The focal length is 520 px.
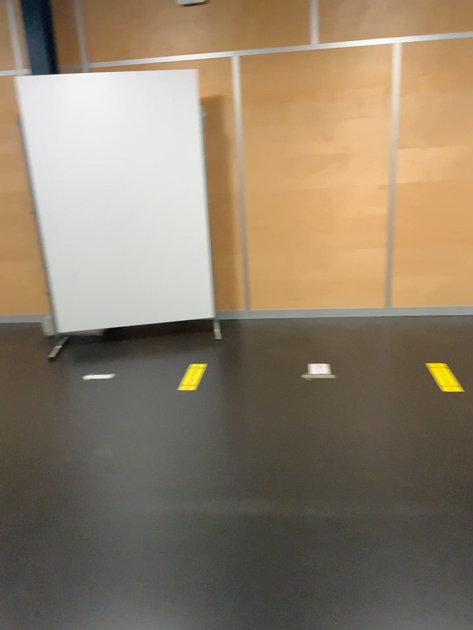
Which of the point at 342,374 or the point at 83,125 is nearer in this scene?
the point at 342,374

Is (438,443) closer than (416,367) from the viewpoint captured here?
Yes

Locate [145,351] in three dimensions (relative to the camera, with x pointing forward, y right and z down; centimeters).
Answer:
(387, -66, 32)

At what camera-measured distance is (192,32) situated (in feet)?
12.7

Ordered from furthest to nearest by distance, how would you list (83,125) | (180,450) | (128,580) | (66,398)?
(83,125), (66,398), (180,450), (128,580)

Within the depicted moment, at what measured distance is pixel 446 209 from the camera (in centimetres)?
405

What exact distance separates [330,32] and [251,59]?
0.60 metres

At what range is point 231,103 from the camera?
3994 mm

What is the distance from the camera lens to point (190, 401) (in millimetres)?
3109

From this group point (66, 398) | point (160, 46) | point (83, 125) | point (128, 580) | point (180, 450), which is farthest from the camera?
point (160, 46)

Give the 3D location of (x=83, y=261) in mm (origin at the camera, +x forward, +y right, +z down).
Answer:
(3865, -1118, -348)

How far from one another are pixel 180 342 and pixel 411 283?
193 centimetres

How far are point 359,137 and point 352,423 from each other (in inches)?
89.2

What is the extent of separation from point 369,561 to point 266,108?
322 cm

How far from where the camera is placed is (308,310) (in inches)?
174

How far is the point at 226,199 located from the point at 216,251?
0.43 metres

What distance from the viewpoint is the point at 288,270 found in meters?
4.35

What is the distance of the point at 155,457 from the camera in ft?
8.34

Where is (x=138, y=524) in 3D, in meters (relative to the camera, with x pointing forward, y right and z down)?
(2.10, -0.39, 0.87)

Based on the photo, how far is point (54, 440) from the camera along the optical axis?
9.00 ft

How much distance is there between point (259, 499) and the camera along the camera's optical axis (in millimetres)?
2205

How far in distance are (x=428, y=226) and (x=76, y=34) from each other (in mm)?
3070

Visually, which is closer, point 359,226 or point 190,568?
point 190,568
